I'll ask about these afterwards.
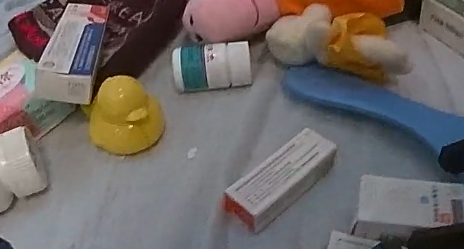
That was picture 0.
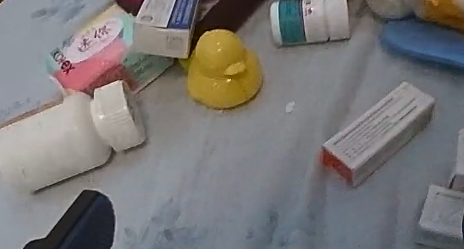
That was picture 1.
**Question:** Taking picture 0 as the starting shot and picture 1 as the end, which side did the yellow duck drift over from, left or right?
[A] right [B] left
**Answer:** B

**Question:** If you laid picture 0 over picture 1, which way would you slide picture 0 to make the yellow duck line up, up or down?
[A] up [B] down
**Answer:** A

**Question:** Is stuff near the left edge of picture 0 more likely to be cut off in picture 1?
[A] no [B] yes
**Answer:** A

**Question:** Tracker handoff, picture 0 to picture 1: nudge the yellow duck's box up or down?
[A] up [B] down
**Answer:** A

